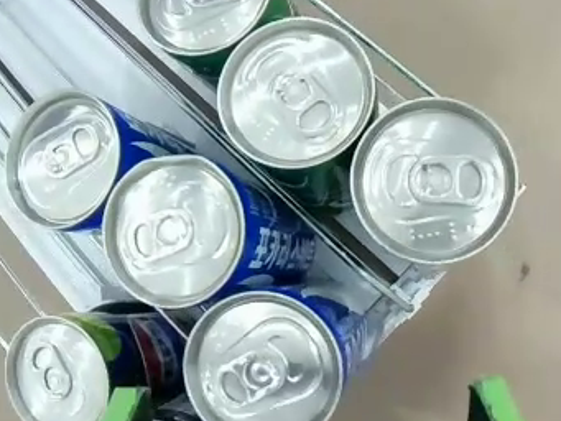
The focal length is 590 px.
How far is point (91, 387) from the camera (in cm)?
21.2
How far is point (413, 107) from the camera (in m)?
0.18
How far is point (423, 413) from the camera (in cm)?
30.9
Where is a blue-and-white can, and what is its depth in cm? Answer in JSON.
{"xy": [73, 143], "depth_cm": 20.3}
